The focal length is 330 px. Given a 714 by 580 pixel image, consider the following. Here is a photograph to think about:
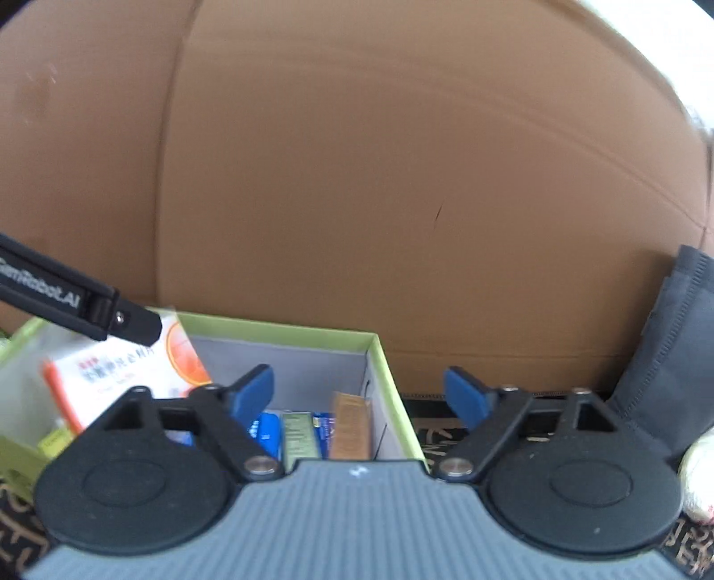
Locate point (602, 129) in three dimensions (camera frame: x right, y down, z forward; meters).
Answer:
(0.239, -0.155, 0.230)

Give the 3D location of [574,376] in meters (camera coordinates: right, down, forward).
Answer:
(0.263, 0.106, 0.331)

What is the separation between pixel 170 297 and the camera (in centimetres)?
23.6

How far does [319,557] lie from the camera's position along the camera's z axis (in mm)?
35

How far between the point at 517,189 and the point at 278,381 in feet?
0.807

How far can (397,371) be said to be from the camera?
290 mm

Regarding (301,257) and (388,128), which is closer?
(388,128)

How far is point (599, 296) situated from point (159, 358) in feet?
1.353

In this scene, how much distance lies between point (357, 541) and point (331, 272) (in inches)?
8.50

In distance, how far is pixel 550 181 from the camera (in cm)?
24.3

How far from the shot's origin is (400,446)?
154 mm

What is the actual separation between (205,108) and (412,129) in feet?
0.490

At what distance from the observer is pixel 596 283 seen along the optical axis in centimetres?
28.7

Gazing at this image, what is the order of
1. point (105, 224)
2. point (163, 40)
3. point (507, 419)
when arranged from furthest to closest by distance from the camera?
1. point (105, 224)
2. point (163, 40)
3. point (507, 419)

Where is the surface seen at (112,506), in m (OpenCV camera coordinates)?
(-0.040, 0.036, 0.034)

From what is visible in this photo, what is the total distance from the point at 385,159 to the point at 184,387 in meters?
0.210

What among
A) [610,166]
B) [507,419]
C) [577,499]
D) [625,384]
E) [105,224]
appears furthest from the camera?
[625,384]

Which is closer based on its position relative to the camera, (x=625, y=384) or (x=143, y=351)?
(x=143, y=351)

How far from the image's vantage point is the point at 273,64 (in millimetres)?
188

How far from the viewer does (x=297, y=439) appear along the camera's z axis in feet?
0.647

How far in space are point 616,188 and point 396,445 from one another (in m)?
0.320

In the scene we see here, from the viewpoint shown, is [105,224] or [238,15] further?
[105,224]

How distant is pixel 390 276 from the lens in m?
0.254
